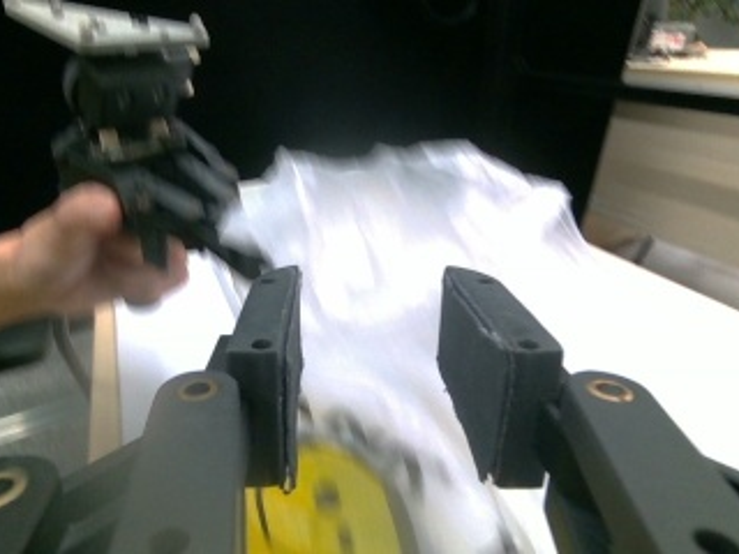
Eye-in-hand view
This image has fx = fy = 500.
Point (516, 412) further away than point (620, 79)?
no
Point (257, 257) further away than point (562, 144)?
no
Point (677, 167) further away than point (241, 229)?
yes
